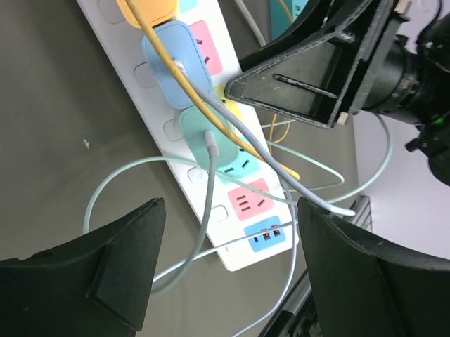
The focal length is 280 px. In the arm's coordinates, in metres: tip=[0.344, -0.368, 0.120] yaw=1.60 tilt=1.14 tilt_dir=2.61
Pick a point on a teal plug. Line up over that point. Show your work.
Teal plug: pixel (211, 137)
Spot straight below the gripper: (136, 194)
Error right in the image ≈ 0.000 m
Error up in the image ≈ 0.038 m
Image right, in the arm's axes = (cos(yaw), sin(yaw)) = (cos(1.60), sin(1.60)) = (-0.029, 1.000)
Image up, in the arm's axes = (-sin(yaw), cos(yaw)) = (-1.000, -0.029)
Move = error right × image right + error up × image up = 0.000 × (-0.029, 1.000) + 0.038 × (-1.000, -0.029) = (-0.038, -0.001) m
Goal = tip + move = (0.344, -0.368) + (-0.038, -0.001) = (0.306, -0.369) m
Length of the move = √((-0.038)² + (-0.001)²) = 0.038 m
Lined up already (within 0.02 m)? 0.038 ≥ 0.02, so no
